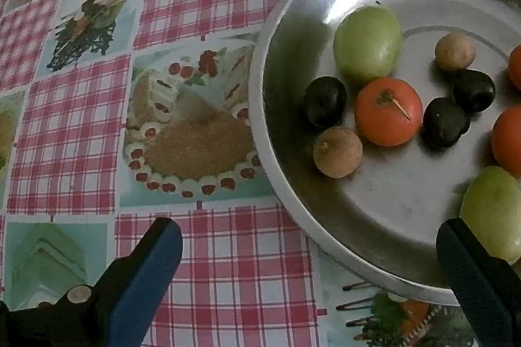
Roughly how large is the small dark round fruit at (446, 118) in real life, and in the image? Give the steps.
Actual span ≈ 2.6 cm
Edges: (425, 141), (458, 106)
Apparent span = √((458 − 425)² + (141 − 106)²) = 48 px
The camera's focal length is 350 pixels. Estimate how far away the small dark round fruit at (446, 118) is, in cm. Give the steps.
Depth = focal length × actual span ÷ apparent span = 350 × 2.6 ÷ 48 = 19.0 cm
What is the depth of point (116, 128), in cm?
22.1
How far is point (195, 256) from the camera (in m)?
0.181
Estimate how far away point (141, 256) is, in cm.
8.1
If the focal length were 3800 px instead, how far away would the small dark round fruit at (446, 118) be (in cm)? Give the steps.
Depth = focal length × actual span ÷ apparent span = 3800 × 2.6 ÷ 48 = 205.8 cm
